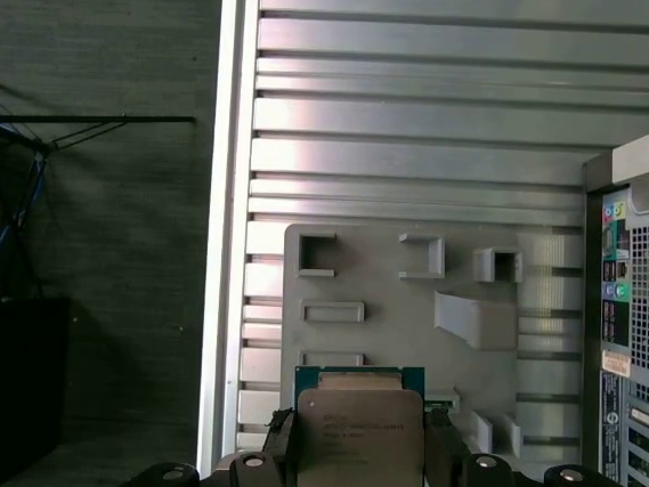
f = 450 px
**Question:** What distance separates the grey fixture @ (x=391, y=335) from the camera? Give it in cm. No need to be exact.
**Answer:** 42 centimetres.

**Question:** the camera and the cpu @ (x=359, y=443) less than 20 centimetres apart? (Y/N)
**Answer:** Y.

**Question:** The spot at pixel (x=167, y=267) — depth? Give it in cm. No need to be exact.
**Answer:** 127 centimetres.

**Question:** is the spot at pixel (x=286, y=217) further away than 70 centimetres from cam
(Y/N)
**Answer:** N.

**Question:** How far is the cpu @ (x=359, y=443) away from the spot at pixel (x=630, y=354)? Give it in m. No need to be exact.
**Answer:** 0.32 metres.

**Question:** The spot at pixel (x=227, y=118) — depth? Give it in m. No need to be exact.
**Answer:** 0.44 metres.

